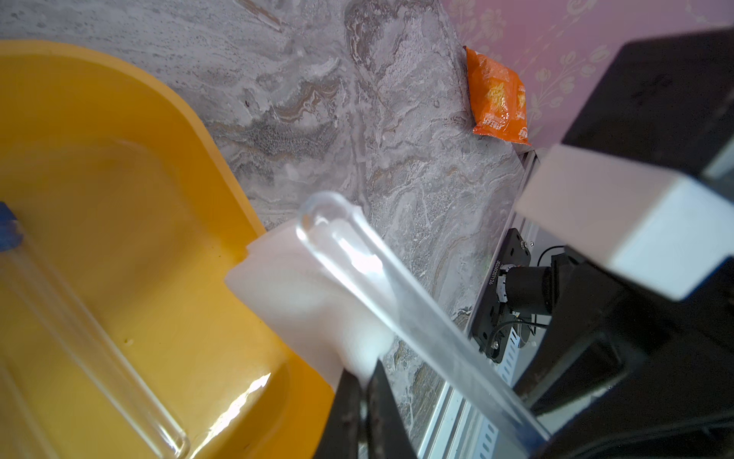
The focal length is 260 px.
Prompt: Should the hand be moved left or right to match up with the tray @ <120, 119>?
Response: left

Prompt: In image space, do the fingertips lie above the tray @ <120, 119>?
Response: no

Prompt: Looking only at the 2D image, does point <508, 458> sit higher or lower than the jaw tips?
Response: lower

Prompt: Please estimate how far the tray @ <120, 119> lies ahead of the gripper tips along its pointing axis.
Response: 0.093 metres

